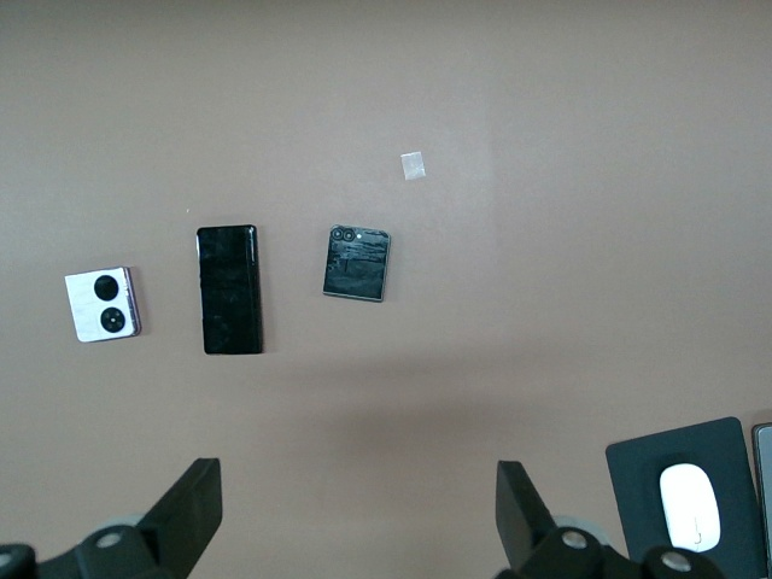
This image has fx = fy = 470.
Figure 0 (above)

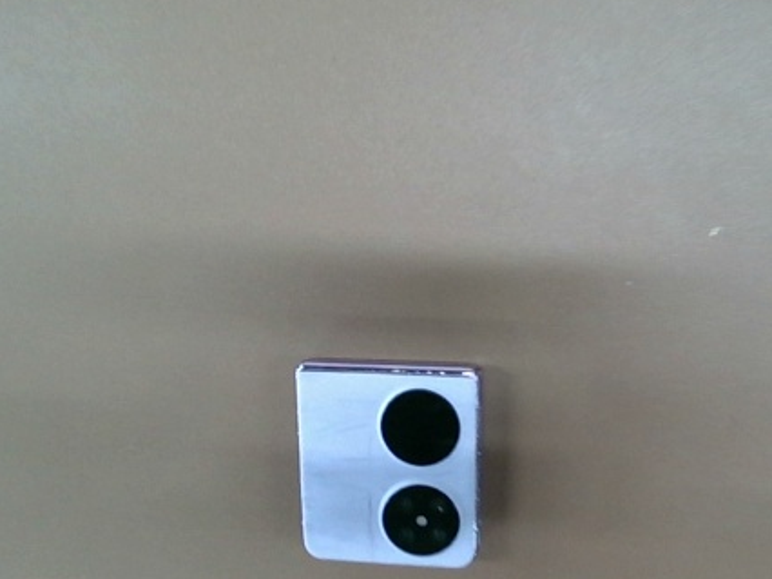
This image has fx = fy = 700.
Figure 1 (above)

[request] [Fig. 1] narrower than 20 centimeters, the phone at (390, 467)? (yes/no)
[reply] Yes.
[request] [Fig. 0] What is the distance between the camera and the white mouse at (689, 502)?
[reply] Approximately 54.3 centimeters.
